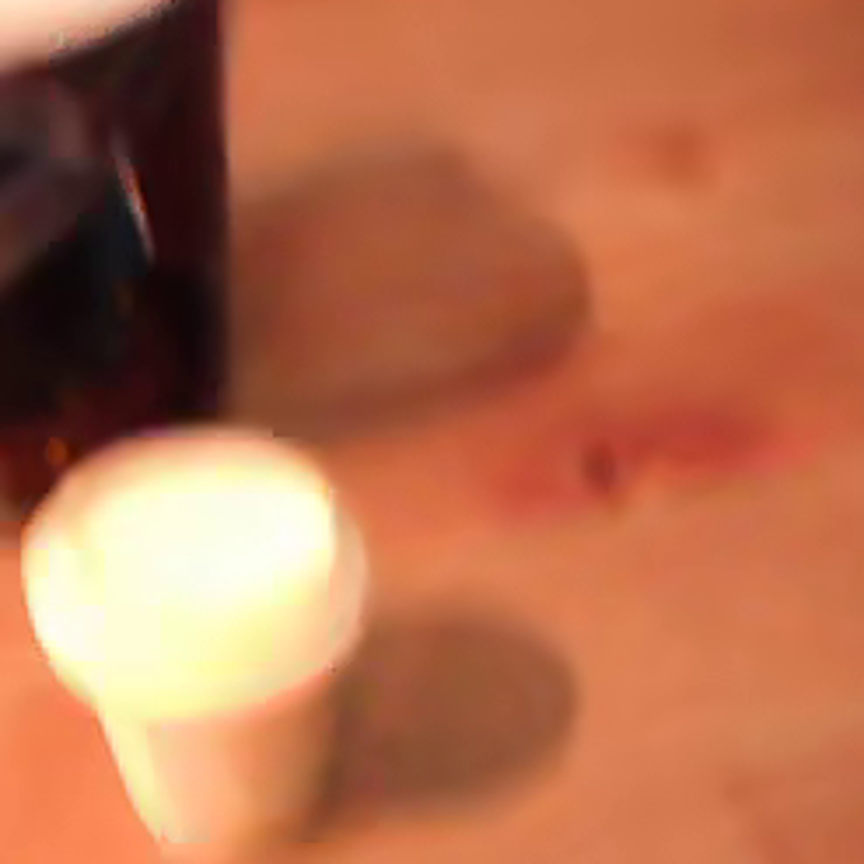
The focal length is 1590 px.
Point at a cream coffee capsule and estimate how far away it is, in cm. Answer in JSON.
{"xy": [194, 624], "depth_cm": 16.0}
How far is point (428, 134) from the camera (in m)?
0.317
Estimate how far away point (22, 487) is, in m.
0.226
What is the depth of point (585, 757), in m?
0.203
